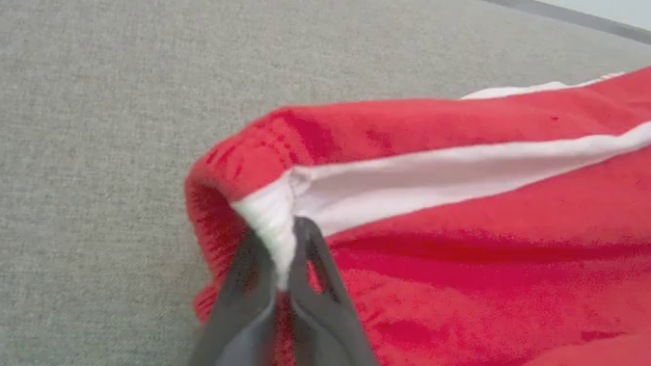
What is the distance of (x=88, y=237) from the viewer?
0.456ft

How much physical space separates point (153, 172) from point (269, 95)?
67 millimetres

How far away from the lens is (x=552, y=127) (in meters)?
0.169

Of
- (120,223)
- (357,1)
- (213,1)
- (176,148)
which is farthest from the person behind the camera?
(357,1)

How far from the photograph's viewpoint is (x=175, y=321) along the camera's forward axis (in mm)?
134

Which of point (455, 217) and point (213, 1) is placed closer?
point (455, 217)

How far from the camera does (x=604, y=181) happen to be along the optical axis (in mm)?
182

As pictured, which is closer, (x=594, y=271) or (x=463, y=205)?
(x=463, y=205)

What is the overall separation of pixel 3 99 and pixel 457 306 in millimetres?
174

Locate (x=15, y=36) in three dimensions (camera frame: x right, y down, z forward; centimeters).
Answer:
(-12.7, -6.1, 17.9)

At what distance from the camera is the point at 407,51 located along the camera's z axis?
0.273 m

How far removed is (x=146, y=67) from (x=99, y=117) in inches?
1.38

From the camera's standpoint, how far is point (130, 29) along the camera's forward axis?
20.5 centimetres

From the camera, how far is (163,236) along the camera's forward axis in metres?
0.149

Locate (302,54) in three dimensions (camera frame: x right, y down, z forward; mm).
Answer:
(-12, -64, 235)

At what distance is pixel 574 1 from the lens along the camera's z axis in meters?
1.165

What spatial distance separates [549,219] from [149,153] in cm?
14.2

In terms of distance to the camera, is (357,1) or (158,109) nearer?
(158,109)

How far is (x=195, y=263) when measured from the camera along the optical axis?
147mm

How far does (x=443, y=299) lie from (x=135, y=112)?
0.130m

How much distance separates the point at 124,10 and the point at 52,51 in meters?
0.045

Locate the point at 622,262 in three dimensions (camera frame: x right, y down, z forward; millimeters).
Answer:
(114, 31, 196)

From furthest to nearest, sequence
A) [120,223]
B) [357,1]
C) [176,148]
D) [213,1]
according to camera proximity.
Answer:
[357,1] → [213,1] → [176,148] → [120,223]
